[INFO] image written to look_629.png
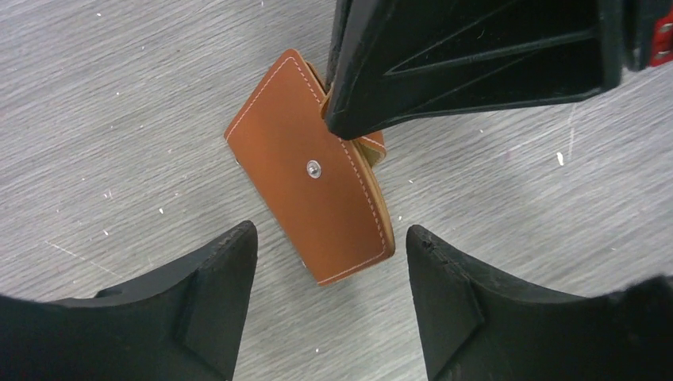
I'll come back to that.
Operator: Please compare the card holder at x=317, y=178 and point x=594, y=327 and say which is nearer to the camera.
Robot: It's point x=594, y=327.
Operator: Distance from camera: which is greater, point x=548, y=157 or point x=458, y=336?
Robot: I'd go with point x=548, y=157.
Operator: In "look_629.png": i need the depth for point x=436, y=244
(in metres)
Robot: Estimated at 0.116 meters.
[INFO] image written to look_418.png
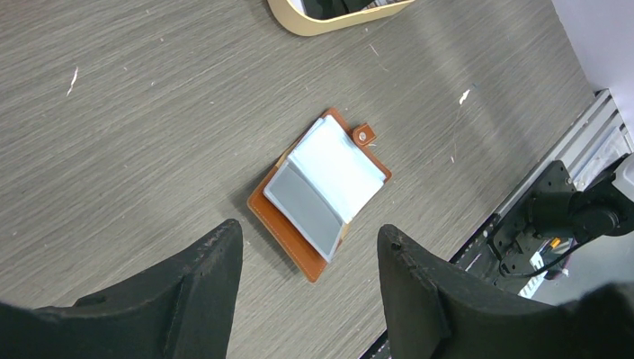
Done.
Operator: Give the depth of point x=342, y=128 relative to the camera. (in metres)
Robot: Roughly 0.422 meters from the viewpoint.
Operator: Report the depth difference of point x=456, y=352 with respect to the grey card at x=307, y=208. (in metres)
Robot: Looks like -0.307 meters.
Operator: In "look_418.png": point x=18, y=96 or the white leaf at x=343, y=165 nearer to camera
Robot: Point x=18, y=96, it seems.
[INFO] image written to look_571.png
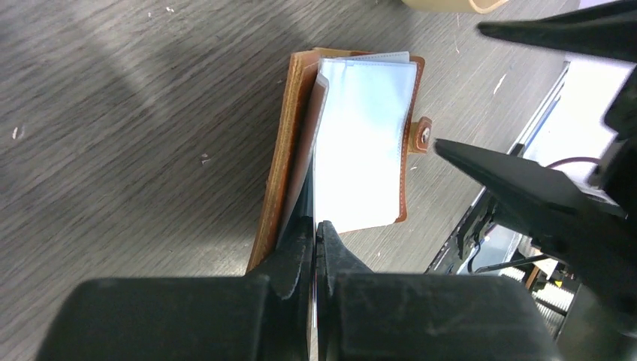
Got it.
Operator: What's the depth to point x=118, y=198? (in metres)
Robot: That's 0.107 meters.
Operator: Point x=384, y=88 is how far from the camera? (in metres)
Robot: That's 0.162 meters.
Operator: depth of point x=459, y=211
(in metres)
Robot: Roughly 0.404 meters.
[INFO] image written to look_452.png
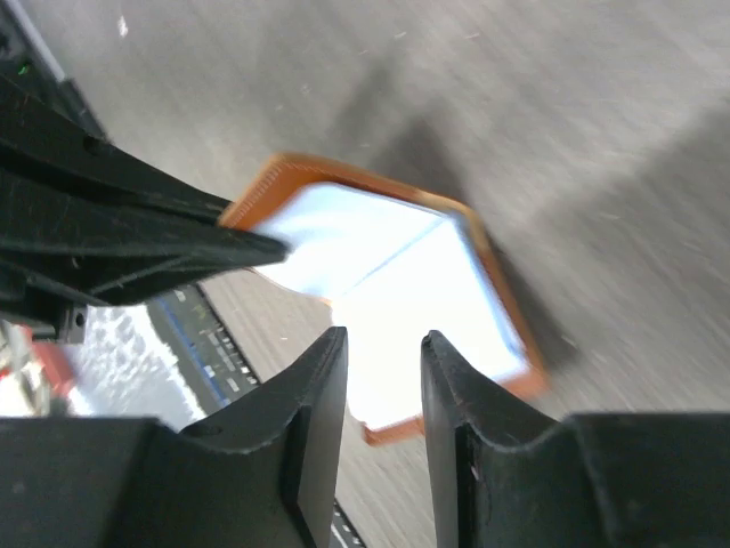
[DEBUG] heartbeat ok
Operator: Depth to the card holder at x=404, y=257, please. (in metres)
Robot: It's 0.224 meters away.
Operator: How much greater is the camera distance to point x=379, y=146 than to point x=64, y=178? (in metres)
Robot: Just about 0.053 meters.
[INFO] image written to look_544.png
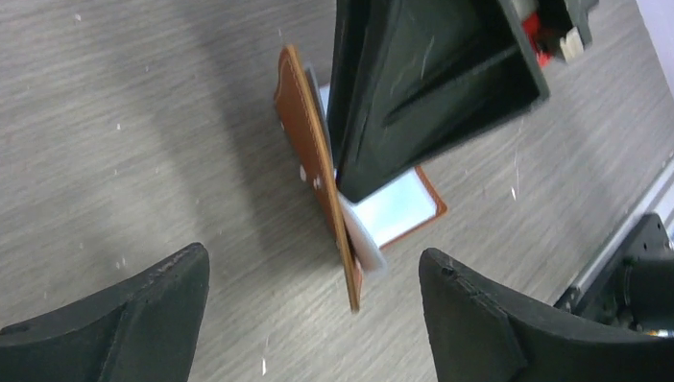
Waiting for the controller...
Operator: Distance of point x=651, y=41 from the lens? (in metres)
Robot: I'd estimate 0.520 meters.
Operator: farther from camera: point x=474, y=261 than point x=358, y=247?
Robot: yes
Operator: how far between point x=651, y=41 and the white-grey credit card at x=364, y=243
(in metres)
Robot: About 0.548 meters, straight-line.
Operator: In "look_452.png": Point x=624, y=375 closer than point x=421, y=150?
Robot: yes
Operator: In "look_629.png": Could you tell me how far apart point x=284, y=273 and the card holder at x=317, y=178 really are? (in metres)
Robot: About 0.075 meters, straight-line.
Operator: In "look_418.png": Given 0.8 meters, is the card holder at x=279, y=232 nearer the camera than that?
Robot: yes
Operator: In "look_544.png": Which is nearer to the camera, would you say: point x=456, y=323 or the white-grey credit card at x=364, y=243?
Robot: Point x=456, y=323, by the look of it.
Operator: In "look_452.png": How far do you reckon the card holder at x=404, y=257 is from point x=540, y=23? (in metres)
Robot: Best guess: 0.107 meters.
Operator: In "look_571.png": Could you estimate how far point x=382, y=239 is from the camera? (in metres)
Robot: It's 0.269 meters away.
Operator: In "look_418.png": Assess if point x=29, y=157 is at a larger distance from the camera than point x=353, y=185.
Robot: no
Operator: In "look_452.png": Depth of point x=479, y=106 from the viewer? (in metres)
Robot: Around 0.181 meters.
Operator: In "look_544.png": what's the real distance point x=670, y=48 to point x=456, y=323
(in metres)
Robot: 0.601 meters or so.
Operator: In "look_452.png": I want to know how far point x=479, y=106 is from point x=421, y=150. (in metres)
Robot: ~0.032 meters
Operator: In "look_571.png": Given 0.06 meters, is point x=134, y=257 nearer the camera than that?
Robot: no
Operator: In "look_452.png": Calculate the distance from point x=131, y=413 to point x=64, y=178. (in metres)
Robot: Close to 0.508 meters.
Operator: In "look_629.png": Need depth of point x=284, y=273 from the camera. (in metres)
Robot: The camera is 0.205 meters from point x=284, y=273.
